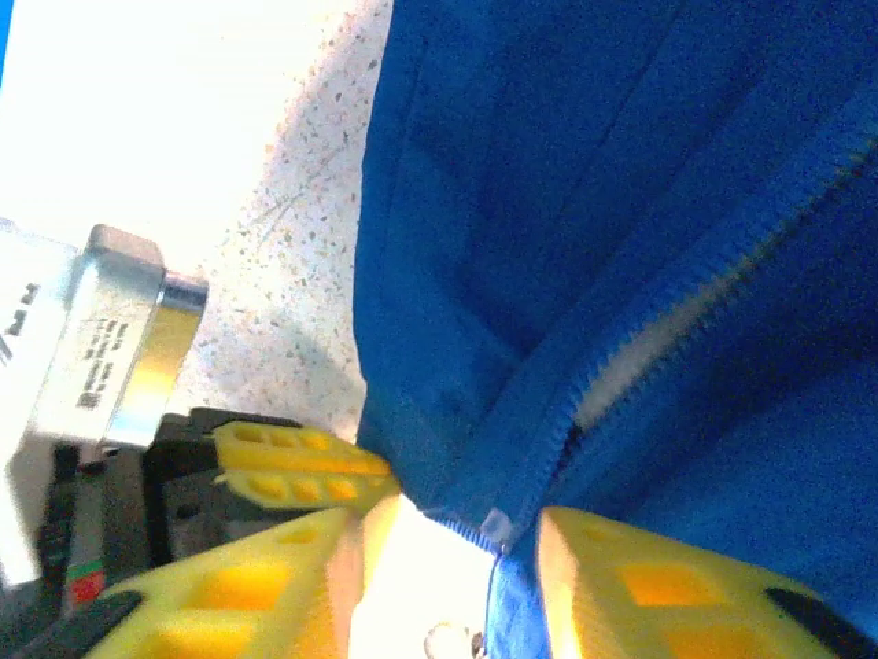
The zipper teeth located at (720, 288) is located 77 mm from the end effector's fingertips.
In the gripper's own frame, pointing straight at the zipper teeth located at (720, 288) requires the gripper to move up.
